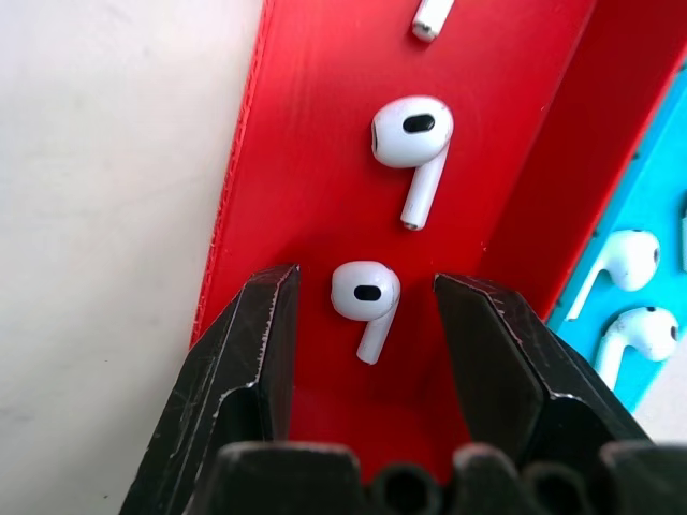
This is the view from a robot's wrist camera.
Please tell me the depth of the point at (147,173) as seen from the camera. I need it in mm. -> 99 millimetres
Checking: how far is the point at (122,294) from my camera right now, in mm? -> 109 millimetres
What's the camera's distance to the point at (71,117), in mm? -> 94 millimetres
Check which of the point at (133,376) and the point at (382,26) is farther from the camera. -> The point at (133,376)
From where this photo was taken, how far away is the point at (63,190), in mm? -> 99 millimetres
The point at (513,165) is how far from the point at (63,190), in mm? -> 107 millimetres
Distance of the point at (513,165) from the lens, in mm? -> 103 millimetres
